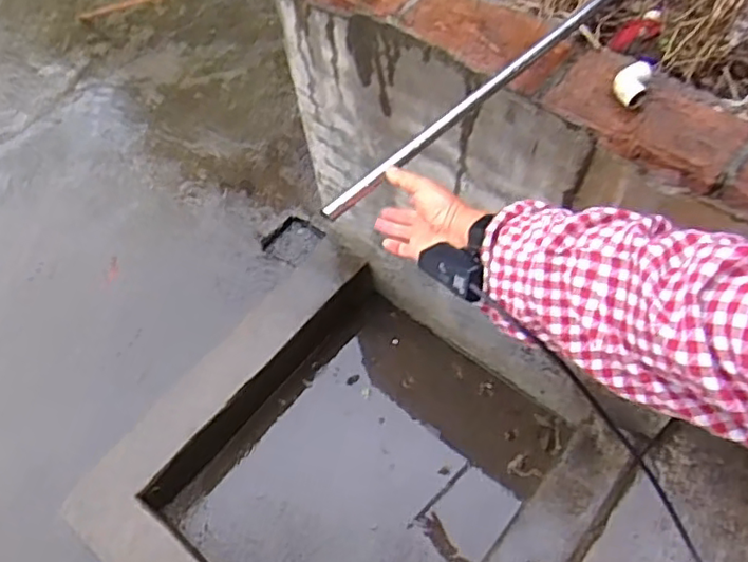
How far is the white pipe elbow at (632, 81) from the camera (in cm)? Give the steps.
Edges: (646, 60), (623, 105)
True span ~ 6.4 cm
Apparent span = sqrt((646 - 623)**2 + (105 - 60)**2) = 51 px
Focal length ~ 670 px
Depth = focal length * true span / apparent span = 670 * 6.4 / 51 = 84.1 cm
